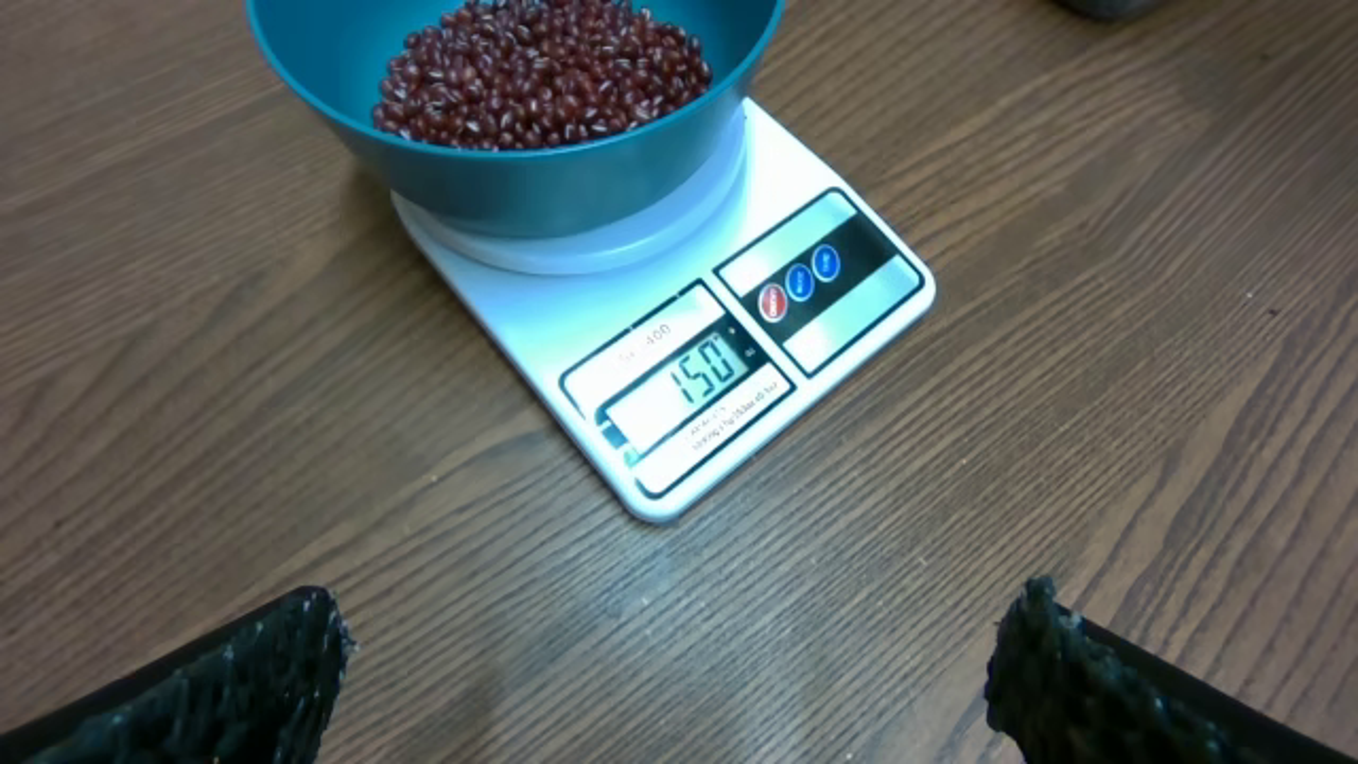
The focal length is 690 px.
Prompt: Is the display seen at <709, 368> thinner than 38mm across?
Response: Yes.

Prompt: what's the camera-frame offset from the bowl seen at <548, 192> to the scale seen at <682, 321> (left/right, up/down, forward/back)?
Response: 38mm to the right, 32mm down and 56mm forward.

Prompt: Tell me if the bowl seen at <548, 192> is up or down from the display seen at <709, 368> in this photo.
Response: Up.

